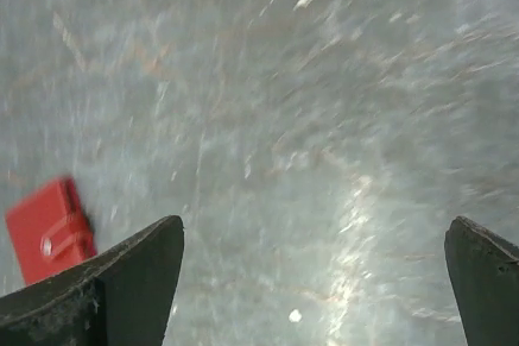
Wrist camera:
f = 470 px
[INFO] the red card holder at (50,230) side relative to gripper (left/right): Left
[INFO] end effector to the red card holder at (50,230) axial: 4.8 in
